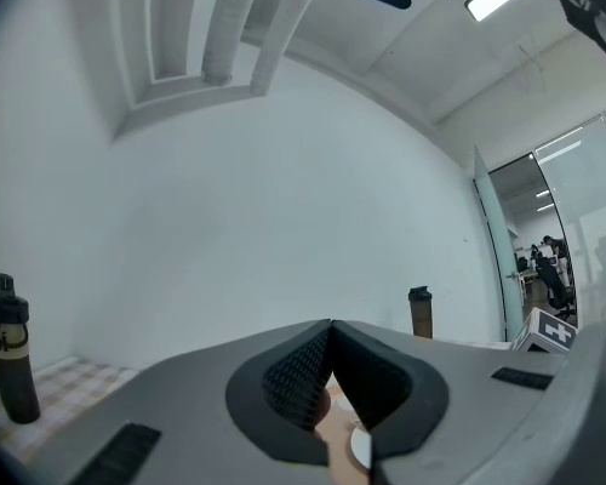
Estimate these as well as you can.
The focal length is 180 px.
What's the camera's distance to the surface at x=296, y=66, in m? Estimated at 0.894 meters.
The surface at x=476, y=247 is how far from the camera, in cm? About 128.8 centimeters from the camera.
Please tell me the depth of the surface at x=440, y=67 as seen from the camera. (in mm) 1128 millimeters or so.
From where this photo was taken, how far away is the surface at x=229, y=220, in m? Depth: 0.601 meters.
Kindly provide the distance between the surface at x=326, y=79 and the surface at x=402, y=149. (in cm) I'd say 75.2 centimeters.
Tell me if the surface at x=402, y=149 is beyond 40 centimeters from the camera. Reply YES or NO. YES.
